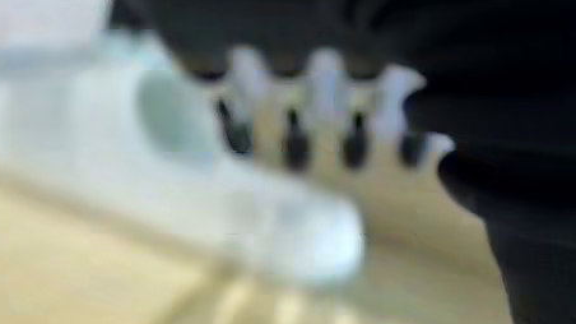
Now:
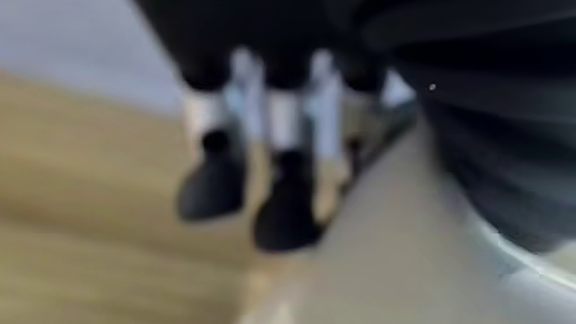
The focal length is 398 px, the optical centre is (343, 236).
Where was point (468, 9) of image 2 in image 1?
on the gripper
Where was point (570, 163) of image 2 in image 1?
on the gripper
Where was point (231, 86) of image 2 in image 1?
on the gripper
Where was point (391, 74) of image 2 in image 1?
on the gripper
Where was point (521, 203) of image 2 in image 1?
on the gripper
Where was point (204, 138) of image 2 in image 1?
on the gripper
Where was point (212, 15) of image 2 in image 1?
on the gripper
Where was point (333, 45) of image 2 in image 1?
on the gripper
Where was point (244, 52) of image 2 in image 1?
on the gripper
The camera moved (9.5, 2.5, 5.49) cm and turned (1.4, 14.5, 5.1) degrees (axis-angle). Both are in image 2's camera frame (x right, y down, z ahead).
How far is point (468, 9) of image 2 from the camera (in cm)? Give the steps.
Match in image 1: it moves with the camera, so can't triangulate
Depth by eye ~ 5.9 cm
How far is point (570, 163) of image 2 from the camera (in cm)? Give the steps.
Match in image 1: it moves with the camera, so can't triangulate
Depth by eye ~ 7.2 cm
